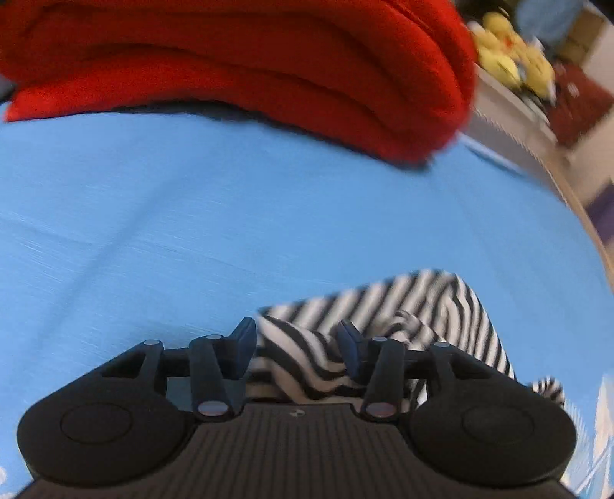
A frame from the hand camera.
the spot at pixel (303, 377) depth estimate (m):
0.140
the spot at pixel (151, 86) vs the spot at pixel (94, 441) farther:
spot at pixel (151, 86)
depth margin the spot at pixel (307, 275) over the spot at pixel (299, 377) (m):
0.051
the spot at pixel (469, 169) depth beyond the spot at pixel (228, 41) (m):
0.215
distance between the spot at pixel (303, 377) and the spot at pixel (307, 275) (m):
0.072
